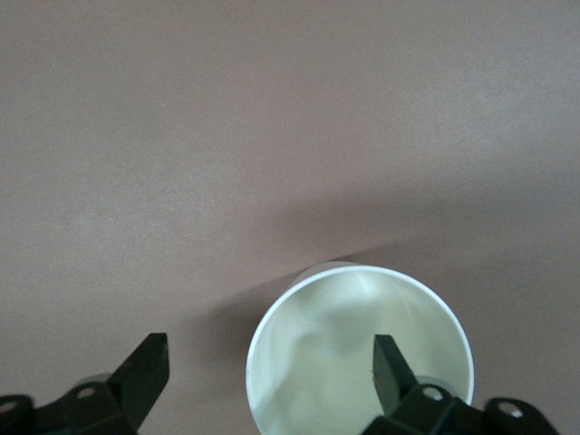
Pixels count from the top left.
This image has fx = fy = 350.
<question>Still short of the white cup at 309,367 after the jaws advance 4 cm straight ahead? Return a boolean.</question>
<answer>false</answer>
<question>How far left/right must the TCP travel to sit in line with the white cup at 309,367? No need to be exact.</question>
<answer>right 2 cm</answer>
